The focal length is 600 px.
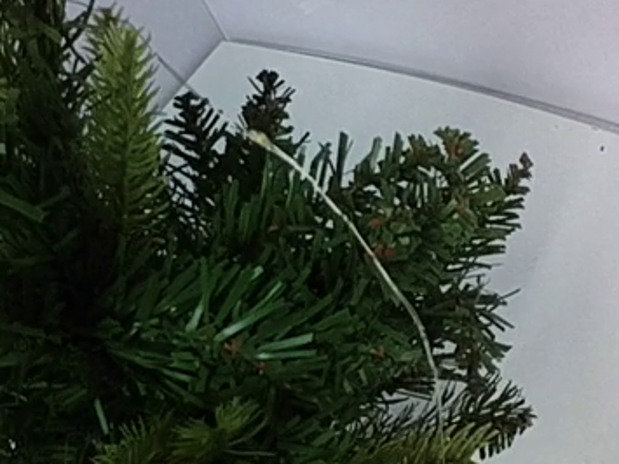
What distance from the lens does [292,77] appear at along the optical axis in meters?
0.664

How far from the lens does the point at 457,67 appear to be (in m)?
0.589

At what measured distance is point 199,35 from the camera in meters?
0.736

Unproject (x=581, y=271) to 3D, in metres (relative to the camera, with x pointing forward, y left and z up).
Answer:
(0.434, -0.211, -0.026)

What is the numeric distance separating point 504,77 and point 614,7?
0.508ft

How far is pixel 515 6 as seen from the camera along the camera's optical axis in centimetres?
48.2

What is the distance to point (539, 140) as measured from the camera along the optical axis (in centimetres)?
51.1

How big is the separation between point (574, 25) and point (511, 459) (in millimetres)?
350

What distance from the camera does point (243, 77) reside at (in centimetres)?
69.6

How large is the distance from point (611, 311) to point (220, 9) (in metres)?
0.571

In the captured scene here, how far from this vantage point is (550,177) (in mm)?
488

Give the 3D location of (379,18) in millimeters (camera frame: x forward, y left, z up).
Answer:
(595, -74, 221)

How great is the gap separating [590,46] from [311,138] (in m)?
0.283

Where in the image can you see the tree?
(171,321)

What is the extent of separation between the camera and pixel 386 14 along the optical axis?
23.04 inches
